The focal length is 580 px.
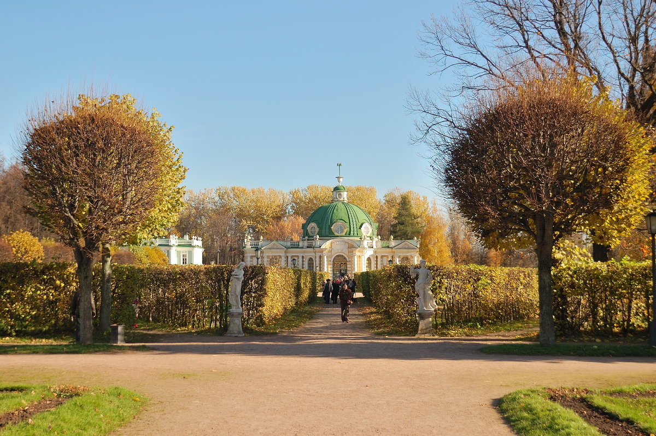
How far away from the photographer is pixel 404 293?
1848cm

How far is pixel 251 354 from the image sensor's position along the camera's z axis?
42.2ft

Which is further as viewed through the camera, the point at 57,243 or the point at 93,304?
the point at 57,243

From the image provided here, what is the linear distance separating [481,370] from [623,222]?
637cm

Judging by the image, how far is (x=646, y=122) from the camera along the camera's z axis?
17656 mm

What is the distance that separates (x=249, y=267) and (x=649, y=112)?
13423mm

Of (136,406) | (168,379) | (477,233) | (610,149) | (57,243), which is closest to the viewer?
(136,406)

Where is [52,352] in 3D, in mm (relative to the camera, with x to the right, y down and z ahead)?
(-6168, 3002, 12898)

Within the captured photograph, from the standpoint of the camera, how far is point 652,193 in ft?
54.9

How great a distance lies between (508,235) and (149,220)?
9.81 metres

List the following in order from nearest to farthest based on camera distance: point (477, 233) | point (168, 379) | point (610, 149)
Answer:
1. point (168, 379)
2. point (610, 149)
3. point (477, 233)

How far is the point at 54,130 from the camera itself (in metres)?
13.7

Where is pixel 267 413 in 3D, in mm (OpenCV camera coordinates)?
(-769, 2465, 7273)

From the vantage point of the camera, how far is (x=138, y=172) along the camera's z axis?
14281 millimetres

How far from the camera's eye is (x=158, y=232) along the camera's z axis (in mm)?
17578

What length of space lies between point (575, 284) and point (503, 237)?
244cm

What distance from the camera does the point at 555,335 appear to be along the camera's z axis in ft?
48.9

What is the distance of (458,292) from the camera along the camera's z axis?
17844mm

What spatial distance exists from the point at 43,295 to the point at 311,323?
986 cm

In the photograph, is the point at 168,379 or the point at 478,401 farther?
the point at 168,379

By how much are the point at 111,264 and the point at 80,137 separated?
523 centimetres

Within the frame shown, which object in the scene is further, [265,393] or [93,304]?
[93,304]

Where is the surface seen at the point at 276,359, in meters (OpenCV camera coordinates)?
(-1.06, 2.94, 11.97)
